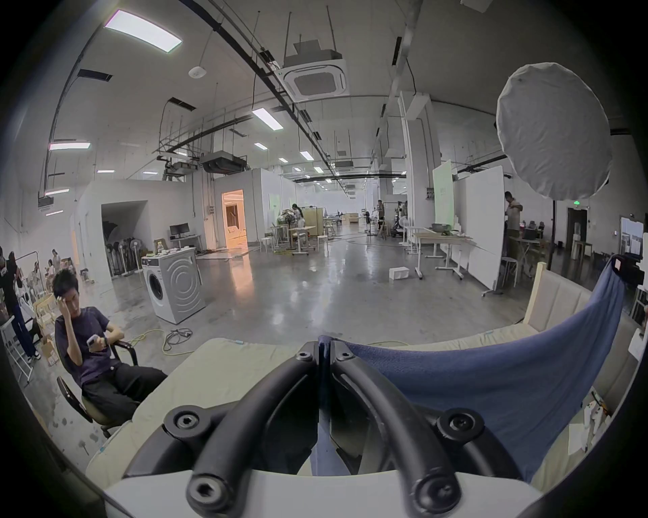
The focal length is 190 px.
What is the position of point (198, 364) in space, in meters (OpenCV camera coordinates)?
(-0.628, 0.522, 0.732)

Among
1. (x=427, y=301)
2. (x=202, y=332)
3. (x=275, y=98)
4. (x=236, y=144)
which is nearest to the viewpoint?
(x=202, y=332)

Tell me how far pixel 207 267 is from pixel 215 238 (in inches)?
106.48

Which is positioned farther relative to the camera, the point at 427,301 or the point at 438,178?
the point at 438,178

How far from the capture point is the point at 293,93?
2.387 metres

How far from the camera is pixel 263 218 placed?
657.9 centimetres

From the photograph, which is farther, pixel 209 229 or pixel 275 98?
pixel 209 229

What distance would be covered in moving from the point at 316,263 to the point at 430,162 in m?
4.568

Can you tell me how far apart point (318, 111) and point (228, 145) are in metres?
3.421

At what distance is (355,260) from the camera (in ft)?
14.438

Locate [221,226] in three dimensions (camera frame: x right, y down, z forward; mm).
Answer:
(-3989, -1309, 6758)

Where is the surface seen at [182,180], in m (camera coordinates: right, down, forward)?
(-5.548, -3.111, 5.773)

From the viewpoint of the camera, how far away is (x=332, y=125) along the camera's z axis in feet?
20.003

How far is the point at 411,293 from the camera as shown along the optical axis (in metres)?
2.484

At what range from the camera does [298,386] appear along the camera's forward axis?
0.069 meters

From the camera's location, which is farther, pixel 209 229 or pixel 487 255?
pixel 209 229

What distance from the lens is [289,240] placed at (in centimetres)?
604.3

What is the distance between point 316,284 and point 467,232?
287.4cm

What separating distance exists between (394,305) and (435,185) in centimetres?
322.4

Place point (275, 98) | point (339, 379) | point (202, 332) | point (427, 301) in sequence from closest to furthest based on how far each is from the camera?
point (339, 379)
point (202, 332)
point (427, 301)
point (275, 98)

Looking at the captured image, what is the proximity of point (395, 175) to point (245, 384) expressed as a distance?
7.535 meters

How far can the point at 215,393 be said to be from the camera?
577 millimetres

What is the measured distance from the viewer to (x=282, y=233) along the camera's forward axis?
6523 mm
